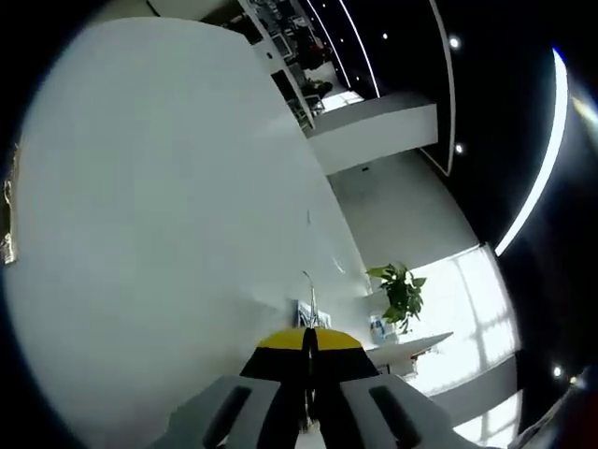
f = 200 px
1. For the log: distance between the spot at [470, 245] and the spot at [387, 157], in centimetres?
218.8 centimetres
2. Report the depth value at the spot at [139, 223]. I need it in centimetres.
7.5 centimetres
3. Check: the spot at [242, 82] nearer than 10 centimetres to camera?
nope
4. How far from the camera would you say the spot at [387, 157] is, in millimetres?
3332 millimetres
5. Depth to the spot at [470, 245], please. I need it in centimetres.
212.2 centimetres
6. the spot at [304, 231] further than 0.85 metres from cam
nope
